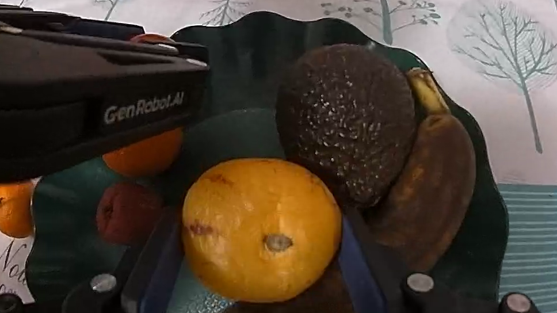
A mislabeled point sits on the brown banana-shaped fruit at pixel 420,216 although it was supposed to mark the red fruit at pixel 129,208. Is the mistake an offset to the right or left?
Right
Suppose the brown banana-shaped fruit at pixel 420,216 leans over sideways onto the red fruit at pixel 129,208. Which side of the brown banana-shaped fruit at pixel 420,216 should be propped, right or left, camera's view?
Left
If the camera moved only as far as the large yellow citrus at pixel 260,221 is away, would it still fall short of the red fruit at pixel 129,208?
Yes
